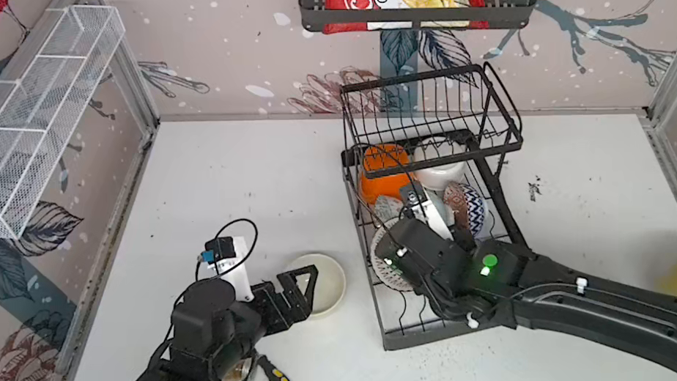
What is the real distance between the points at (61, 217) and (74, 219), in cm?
3.8
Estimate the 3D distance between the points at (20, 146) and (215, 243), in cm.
32.8
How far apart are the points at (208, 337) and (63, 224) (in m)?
0.533
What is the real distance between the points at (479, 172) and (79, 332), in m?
0.813
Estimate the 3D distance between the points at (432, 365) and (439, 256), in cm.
36.5
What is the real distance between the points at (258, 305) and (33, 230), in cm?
45.6
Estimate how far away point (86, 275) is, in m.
1.030
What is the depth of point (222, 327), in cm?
59.7
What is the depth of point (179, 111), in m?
1.264
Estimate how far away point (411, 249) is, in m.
0.574
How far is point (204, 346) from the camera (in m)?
0.581
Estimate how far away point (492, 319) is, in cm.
54.2
